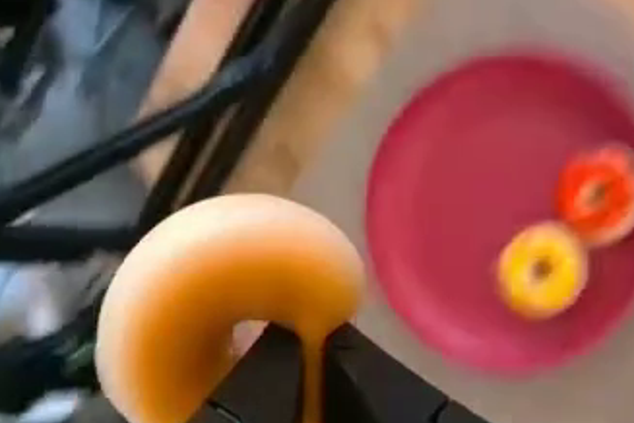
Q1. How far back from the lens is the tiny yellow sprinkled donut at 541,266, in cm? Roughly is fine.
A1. 37 centimetres

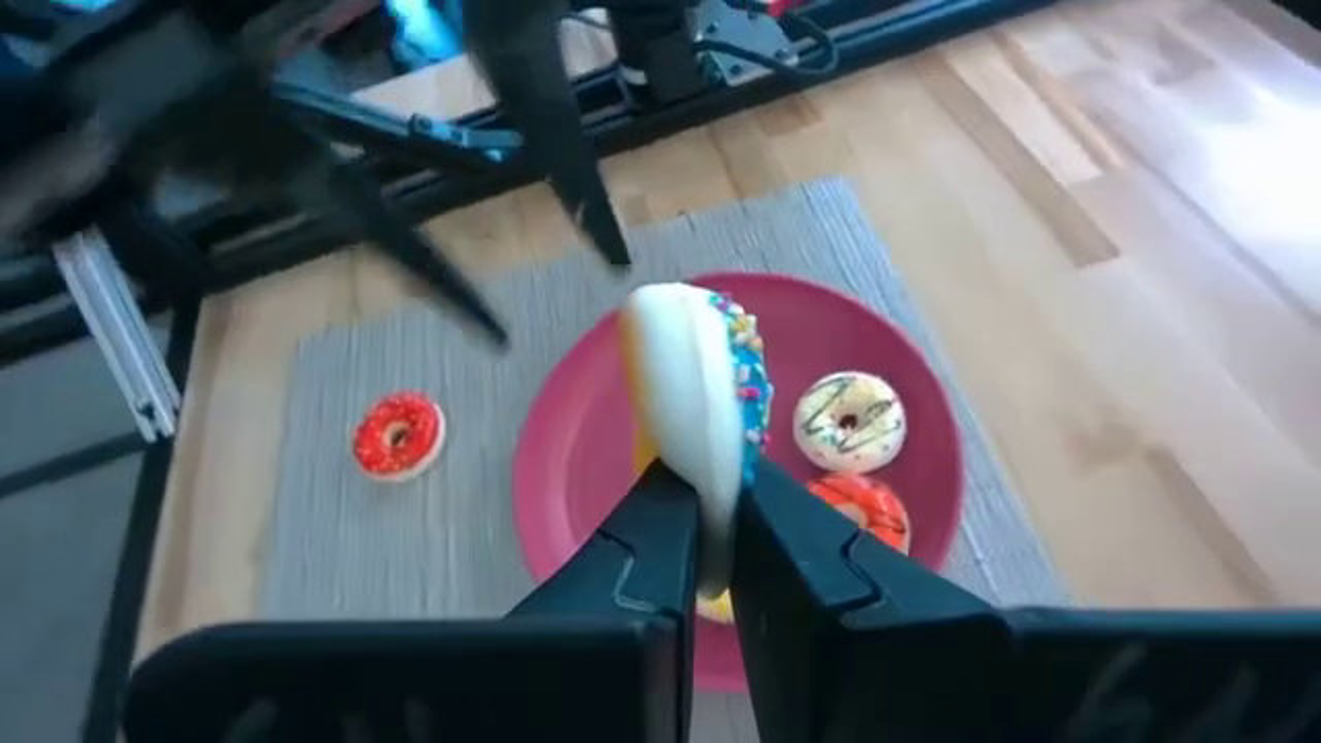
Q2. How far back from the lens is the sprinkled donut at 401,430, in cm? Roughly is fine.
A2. 36 centimetres

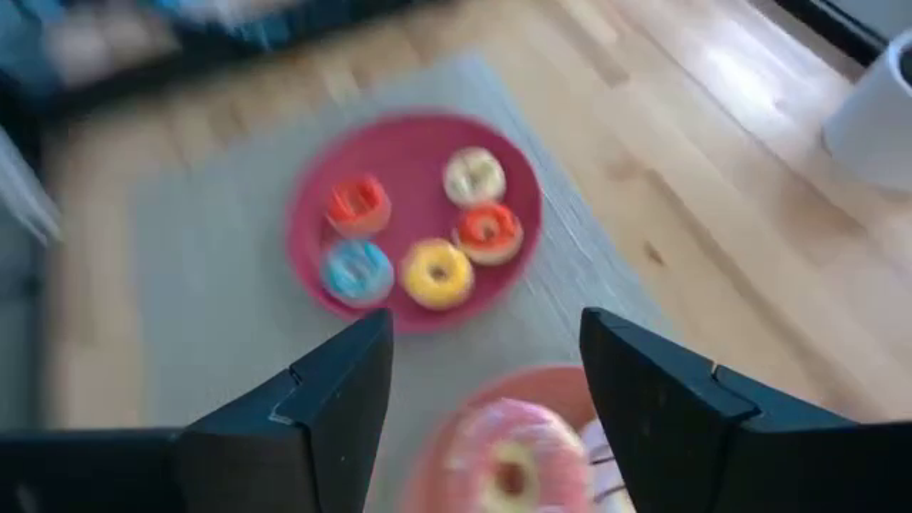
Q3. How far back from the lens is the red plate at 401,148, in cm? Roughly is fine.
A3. 41 centimetres

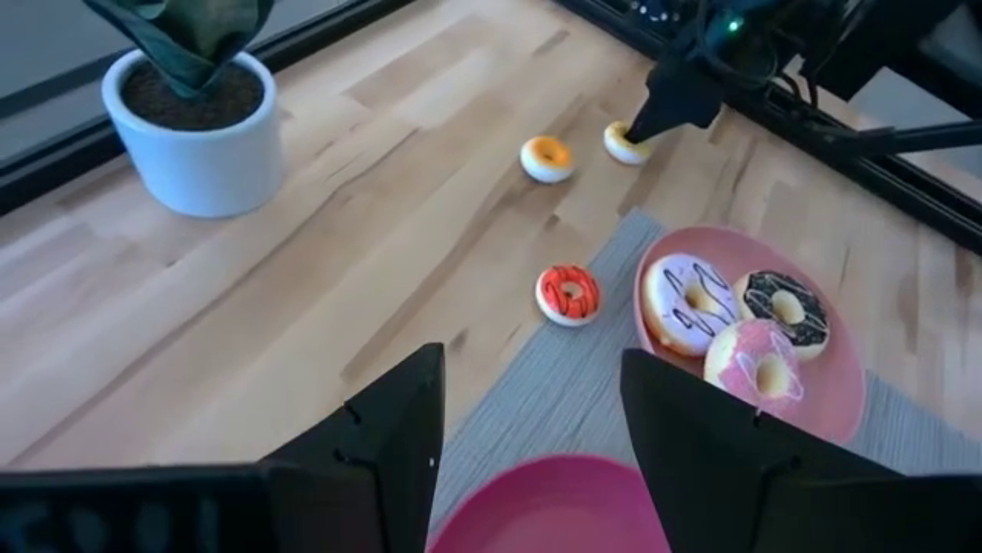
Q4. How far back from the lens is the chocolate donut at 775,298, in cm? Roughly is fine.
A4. 44 centimetres

